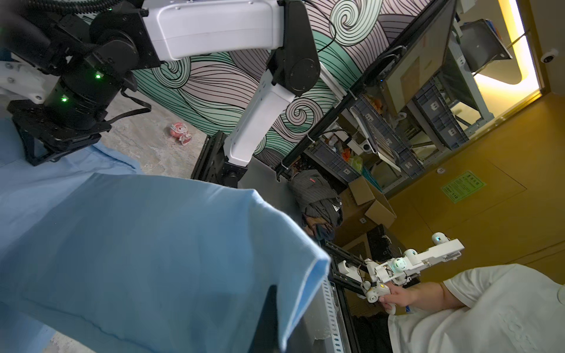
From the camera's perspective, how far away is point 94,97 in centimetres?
27.7

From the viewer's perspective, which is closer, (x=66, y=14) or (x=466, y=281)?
(x=66, y=14)

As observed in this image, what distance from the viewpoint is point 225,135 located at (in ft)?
2.59

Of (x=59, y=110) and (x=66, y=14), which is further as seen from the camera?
(x=59, y=110)

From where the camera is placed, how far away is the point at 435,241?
0.81 m

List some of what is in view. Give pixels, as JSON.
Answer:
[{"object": "cloth", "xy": [153, 244]}]

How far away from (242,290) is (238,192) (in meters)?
0.06

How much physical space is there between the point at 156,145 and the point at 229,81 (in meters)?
0.32

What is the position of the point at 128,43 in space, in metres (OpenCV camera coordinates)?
(-0.181, -0.156, 0.239)

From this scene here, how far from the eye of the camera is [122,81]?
10.98 inches

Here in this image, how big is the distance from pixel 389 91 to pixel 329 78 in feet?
0.62

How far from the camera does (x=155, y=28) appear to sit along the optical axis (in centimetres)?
24.4

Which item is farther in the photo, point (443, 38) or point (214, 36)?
point (443, 38)

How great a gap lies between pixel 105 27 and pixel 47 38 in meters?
0.07

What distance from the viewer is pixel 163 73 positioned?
2.153 feet

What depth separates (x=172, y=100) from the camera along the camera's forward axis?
706 millimetres

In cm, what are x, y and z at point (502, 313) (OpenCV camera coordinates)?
(82.3, 45.3, 72.3)

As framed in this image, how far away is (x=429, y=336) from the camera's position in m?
0.83
